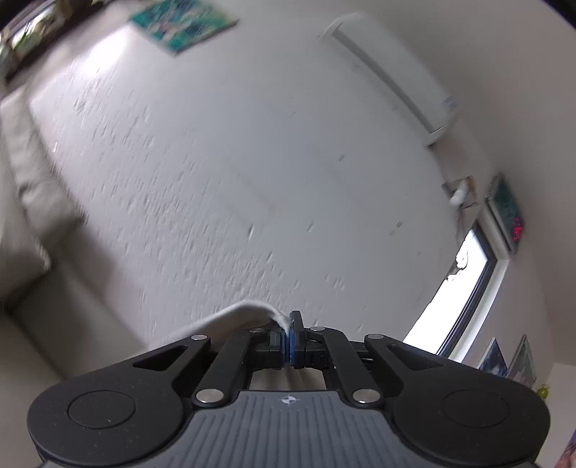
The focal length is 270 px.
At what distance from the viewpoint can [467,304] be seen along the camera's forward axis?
4.544 feet

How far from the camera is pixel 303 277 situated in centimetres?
102.0

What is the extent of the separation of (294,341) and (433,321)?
4.719 ft

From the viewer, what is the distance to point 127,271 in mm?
848

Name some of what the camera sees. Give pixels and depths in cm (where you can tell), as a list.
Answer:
- air conditioner (392, 75): 114.3 cm
- beige sofa (32, 223)
- pale grey garment (230, 317)

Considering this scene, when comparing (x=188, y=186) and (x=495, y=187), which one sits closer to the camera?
(x=188, y=186)

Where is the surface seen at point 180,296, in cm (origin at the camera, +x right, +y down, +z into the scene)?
(-39.0, 14.2, 89.9)

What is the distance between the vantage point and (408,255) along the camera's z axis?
1.16 metres

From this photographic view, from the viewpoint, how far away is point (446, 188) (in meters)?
1.26

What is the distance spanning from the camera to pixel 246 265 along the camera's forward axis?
0.97 meters

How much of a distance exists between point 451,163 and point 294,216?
40.72 inches

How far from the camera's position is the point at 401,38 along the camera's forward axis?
3.468ft

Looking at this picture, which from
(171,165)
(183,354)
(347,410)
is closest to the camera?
(347,410)

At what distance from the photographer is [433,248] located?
1210 millimetres

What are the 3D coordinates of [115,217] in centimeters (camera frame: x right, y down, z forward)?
(-64.0, -14.3, 83.3)

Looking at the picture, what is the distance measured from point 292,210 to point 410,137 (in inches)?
31.12

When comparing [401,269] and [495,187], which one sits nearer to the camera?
[401,269]

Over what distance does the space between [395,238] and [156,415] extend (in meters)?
1.21
